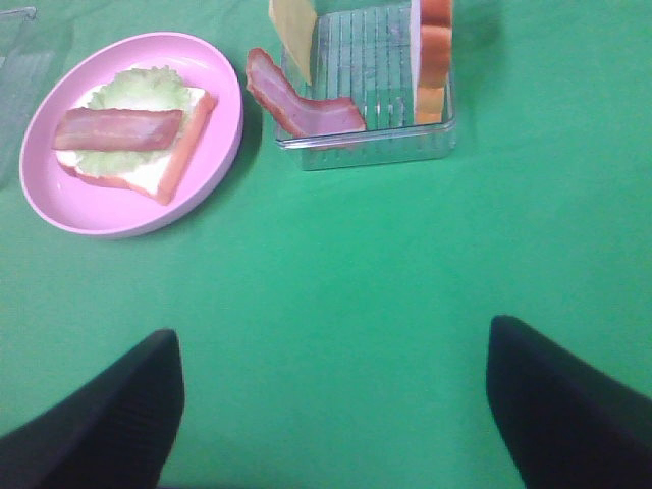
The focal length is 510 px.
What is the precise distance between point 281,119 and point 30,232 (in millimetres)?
251

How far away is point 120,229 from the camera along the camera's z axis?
0.394 meters

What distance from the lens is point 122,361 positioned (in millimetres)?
100

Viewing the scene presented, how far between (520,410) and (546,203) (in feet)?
0.930

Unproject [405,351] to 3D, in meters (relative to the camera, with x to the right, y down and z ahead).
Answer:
(0.053, 0.082, 0.335)

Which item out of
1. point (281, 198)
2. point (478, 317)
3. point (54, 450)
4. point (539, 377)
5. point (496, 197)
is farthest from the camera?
point (281, 198)

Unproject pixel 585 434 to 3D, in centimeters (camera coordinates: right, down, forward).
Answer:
(4.1, 3.3, 8.0)

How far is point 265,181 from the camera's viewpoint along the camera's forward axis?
1.373 feet

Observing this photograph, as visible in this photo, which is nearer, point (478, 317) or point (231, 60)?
point (478, 317)

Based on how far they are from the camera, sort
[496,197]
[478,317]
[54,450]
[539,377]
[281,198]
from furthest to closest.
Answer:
[281,198], [496,197], [478,317], [539,377], [54,450]

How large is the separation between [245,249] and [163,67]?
20.7cm

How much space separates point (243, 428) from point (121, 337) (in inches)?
4.80

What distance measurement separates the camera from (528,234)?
1.149 feet

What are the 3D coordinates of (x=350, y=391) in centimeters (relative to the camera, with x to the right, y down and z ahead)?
(1.6, 10.8, 33.3)

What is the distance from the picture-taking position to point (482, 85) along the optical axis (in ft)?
1.352

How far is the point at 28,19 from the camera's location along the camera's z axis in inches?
20.16

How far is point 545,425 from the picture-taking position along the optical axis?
0.094 m

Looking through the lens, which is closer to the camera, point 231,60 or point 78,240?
point 78,240

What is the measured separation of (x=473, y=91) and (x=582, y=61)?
0.276 feet

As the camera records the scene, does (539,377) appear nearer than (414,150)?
Yes

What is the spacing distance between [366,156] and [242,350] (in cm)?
17.1

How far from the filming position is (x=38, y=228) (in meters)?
0.451

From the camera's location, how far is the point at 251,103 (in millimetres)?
459
